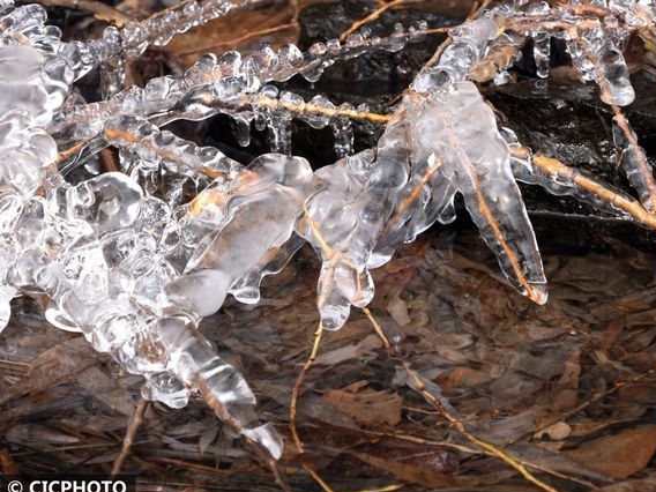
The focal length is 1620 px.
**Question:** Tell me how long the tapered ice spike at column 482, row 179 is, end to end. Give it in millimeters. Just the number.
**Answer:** 121

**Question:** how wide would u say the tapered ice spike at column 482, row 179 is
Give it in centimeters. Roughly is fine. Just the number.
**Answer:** 3

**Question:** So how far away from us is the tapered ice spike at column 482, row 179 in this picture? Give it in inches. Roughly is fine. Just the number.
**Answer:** 33

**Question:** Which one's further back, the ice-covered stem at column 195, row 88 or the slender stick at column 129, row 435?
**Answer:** ice-covered stem

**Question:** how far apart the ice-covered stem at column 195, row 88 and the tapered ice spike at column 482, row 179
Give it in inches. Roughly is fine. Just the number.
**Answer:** 8

